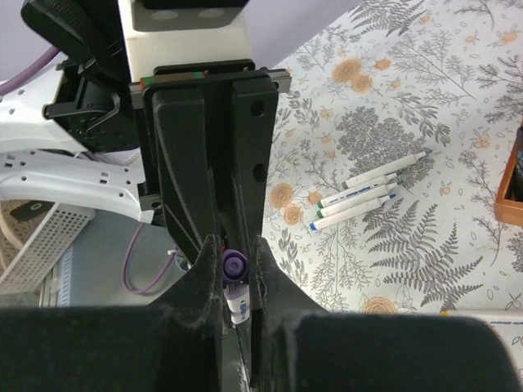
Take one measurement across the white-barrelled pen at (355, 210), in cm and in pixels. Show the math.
Physical span ≈ 11.0 cm
Opposite edges: (311, 228), (395, 196)
Span in the image = √((395 − 311)² + (228 − 196)²) = 90 px
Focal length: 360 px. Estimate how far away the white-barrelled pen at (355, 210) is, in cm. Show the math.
Distance = focal length × physical span ÷ span in the image = 360 × 11.0 ÷ 90 = 44.0 cm
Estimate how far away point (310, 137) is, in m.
0.538
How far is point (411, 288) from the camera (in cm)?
38.0
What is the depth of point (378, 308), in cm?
39.1
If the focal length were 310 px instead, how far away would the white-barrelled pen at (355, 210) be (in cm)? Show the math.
Distance = focal length × physical span ÷ span in the image = 310 × 11.0 ÷ 90 = 37.9 cm
